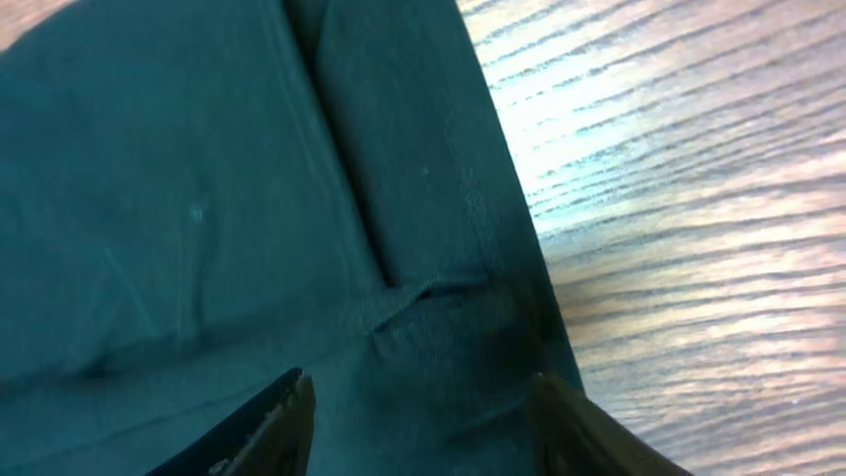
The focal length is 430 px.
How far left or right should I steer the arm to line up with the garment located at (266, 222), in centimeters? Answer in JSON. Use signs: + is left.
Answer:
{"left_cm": 5.9}
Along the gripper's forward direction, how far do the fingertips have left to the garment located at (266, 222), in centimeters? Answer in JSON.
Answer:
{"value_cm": 7.9}
